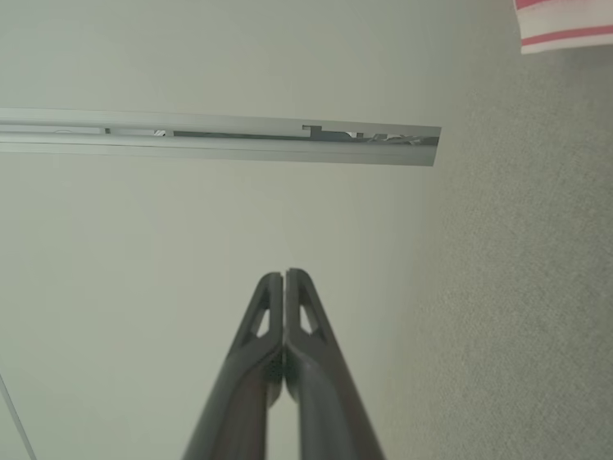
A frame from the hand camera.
[request] Check: point (353, 36) nearer than 100 cm to camera? Answer yes or no.
[reply] Yes.
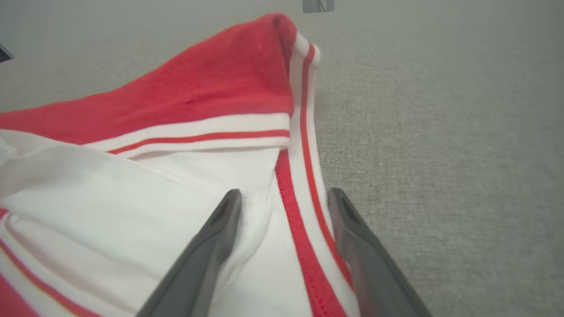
[request] Check: point (359, 118) nearer than 30 cm to camera? Answer yes or no.
[reply] Yes.
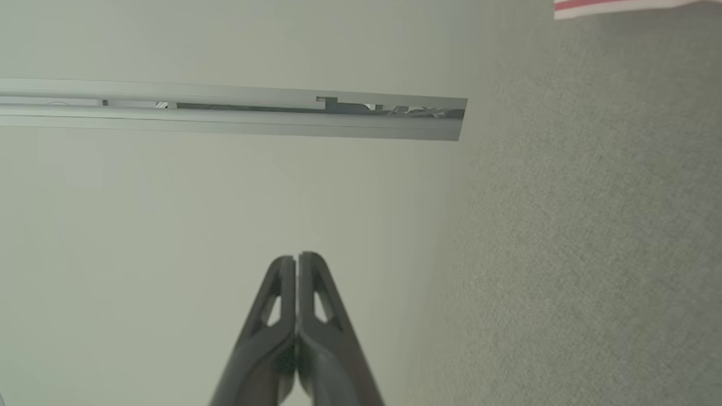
[request] Check: point (497, 192) nearer than 80 cm to camera? Answer yes or no.
[reply] Yes.
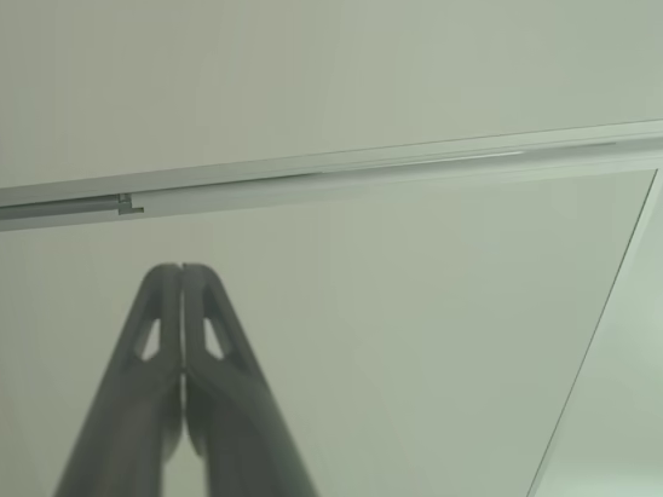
[request] Check: point (396, 240) nearer than 140 cm to camera? Answer yes or no.
[reply] Yes.
